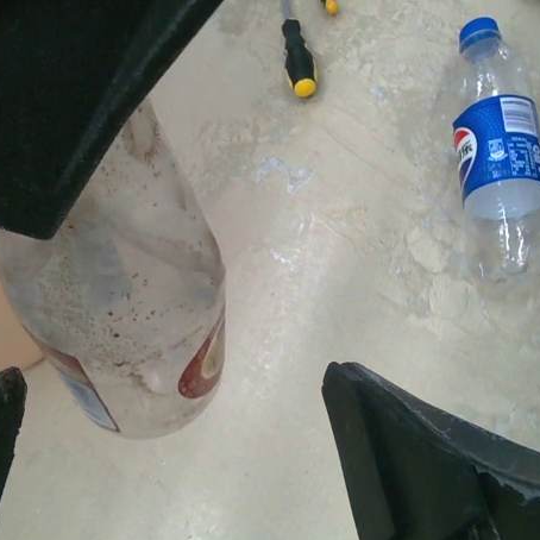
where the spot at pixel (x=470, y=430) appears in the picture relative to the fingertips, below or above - below
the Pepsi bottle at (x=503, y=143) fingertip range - 32.7 cm
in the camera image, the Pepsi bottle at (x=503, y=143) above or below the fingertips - above
